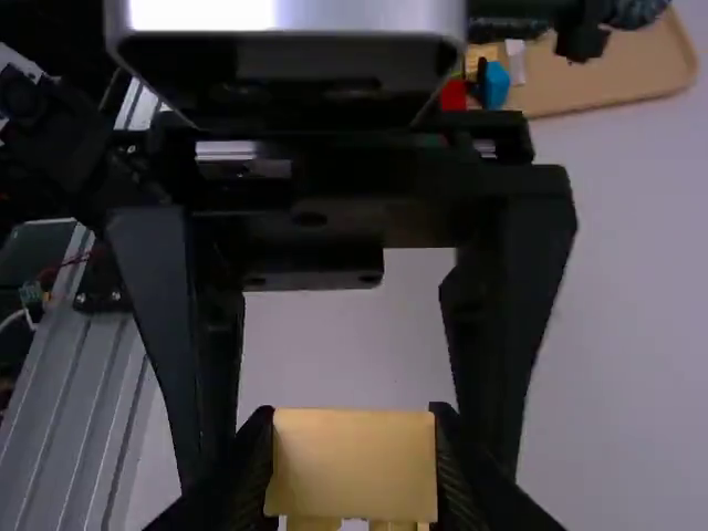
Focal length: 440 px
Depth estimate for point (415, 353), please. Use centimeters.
35.3 centimeters.
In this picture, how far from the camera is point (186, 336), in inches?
3.9 inches.
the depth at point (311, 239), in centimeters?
13.6 centimeters.
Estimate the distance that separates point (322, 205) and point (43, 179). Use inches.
12.2 inches.
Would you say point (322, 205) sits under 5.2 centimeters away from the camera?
No.
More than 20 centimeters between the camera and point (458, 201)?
No.
